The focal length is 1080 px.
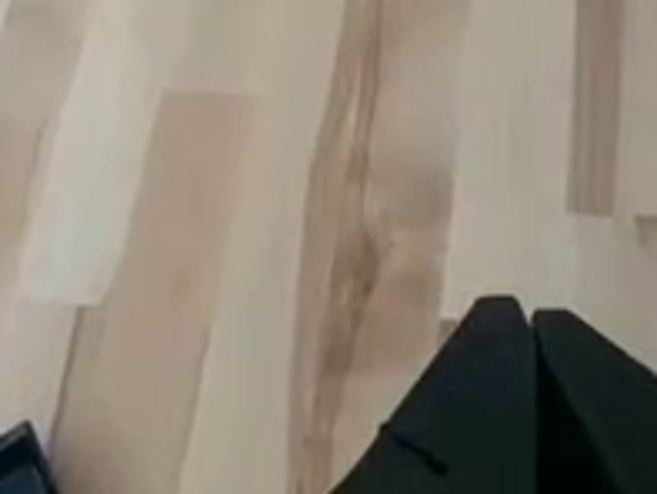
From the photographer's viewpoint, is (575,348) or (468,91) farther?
(468,91)

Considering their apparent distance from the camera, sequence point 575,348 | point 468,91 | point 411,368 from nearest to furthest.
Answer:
1. point 575,348
2. point 411,368
3. point 468,91

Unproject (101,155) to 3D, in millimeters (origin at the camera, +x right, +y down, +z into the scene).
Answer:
(-95, -40, 468)

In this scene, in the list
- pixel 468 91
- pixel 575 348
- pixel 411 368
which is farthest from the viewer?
pixel 468 91

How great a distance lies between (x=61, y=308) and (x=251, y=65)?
0.416 ft

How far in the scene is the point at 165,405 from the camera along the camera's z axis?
41.8 centimetres

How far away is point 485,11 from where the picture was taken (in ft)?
1.464

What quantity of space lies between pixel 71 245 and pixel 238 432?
0.110 m

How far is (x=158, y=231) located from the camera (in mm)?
447

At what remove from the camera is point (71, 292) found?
446 millimetres

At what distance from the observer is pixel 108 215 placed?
1.493 feet

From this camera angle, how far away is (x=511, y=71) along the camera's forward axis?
43.3 centimetres

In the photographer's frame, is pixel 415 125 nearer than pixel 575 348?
No

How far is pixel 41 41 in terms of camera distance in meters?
0.499

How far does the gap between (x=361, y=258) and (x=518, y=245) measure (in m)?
0.061

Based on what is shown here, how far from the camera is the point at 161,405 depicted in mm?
418

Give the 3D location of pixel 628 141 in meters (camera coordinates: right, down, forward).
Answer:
(0.117, -0.041, 0.409)

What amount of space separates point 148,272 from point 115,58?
0.348 feet

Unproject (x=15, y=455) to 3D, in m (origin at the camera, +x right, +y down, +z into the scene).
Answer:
(-0.112, 0.074, 0.411)

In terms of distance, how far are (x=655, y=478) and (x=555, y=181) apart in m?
0.350

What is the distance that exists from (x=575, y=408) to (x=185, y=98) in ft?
1.318

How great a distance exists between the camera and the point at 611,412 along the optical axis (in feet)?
0.261
